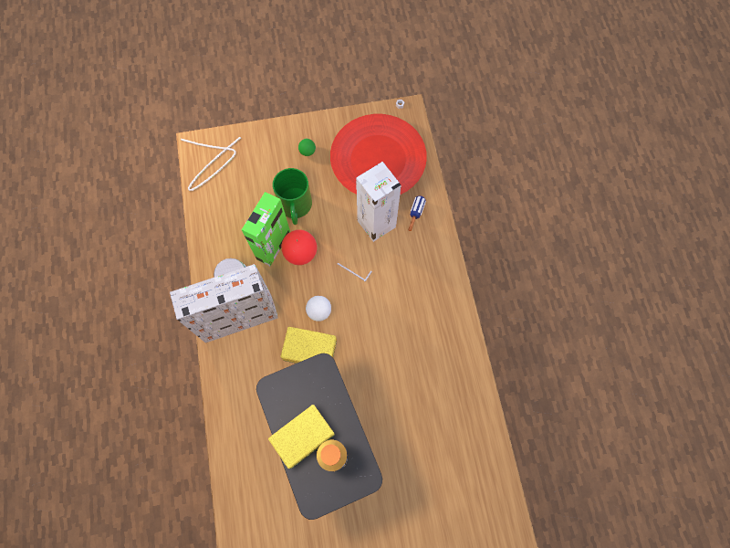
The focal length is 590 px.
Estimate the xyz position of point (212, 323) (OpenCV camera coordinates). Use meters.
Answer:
(-0.313, 0.102, 1.216)

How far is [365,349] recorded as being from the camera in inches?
51.96

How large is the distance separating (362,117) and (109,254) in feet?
3.581

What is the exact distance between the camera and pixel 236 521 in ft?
3.959

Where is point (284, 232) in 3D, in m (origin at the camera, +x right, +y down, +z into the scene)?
(-0.186, -0.095, 1.364)

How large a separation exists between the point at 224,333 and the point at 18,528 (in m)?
1.064

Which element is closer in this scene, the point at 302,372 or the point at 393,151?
the point at 302,372

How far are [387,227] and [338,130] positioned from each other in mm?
307

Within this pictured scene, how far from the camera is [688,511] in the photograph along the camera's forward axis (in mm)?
1788

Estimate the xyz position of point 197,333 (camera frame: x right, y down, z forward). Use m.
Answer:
(-0.351, 0.125, 1.244)

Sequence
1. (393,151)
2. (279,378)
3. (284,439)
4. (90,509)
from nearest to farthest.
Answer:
(284,439), (279,378), (393,151), (90,509)

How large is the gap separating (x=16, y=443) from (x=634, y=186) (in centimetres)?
223.9

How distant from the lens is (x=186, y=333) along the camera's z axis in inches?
77.21

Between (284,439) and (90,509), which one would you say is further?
(90,509)

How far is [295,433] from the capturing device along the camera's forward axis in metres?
0.980

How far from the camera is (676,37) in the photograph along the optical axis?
2343mm

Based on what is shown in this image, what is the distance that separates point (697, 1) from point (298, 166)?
6.438 feet

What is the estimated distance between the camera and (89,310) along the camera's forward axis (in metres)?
1.986

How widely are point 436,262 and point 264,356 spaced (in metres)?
0.449

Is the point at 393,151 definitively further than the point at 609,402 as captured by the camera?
No

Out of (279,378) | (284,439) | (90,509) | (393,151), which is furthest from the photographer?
(90,509)

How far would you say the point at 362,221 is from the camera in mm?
1375

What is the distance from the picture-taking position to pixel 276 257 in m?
1.389
